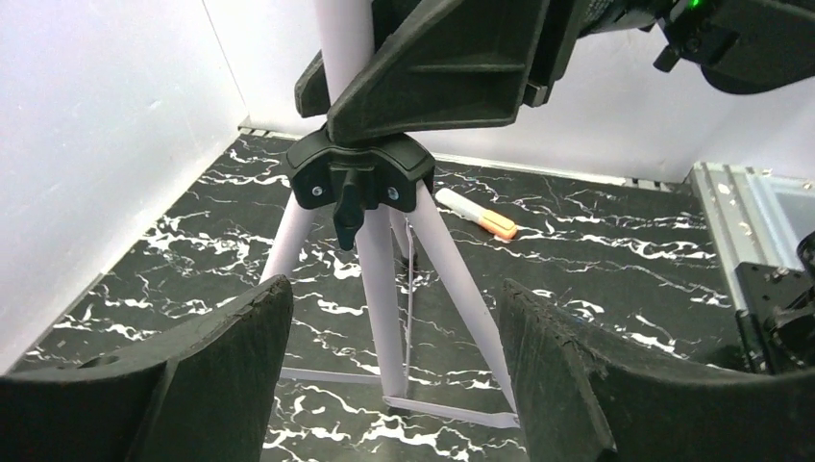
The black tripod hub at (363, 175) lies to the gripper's left.
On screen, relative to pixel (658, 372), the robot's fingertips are higher.
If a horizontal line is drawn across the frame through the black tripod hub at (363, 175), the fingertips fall below it.
